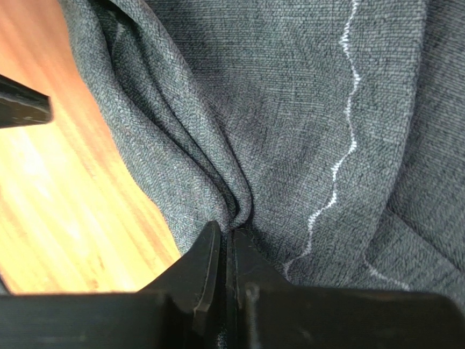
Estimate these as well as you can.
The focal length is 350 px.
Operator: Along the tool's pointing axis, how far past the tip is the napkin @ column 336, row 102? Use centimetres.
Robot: About 2.4 centimetres.
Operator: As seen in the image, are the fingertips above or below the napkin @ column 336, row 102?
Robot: Below.
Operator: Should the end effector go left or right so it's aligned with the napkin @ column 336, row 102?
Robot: Right.
